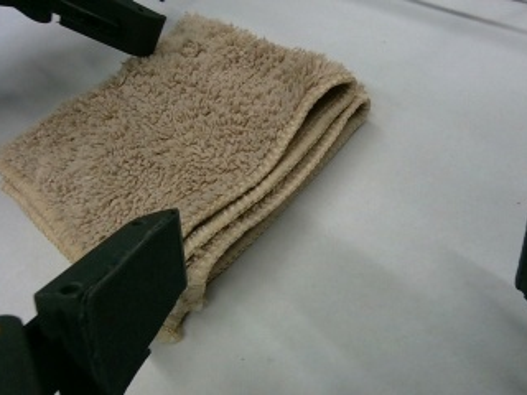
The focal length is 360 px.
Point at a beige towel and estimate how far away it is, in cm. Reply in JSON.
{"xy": [203, 135], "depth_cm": 15.3}
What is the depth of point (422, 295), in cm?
11.7
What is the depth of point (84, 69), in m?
0.223
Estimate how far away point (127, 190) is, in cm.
14.2
